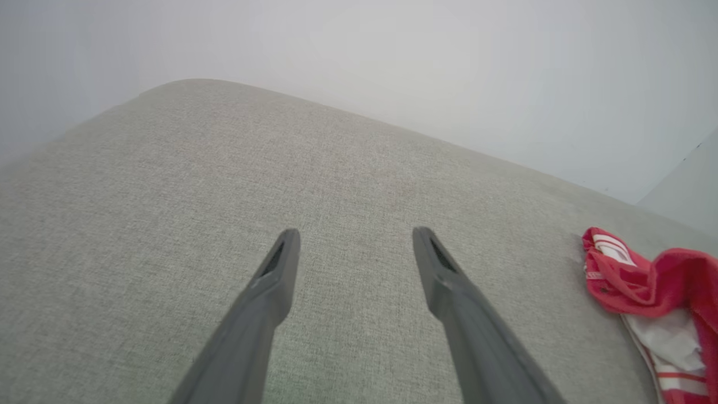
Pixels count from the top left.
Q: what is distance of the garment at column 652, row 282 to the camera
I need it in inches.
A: 7.9 inches.
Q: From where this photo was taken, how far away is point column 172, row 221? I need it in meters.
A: 0.199 meters.
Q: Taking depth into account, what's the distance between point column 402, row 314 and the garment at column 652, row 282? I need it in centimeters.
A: 18.7 centimeters.
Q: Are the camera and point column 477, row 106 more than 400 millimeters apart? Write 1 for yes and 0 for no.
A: 1
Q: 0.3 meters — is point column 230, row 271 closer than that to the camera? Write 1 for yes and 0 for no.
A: 1
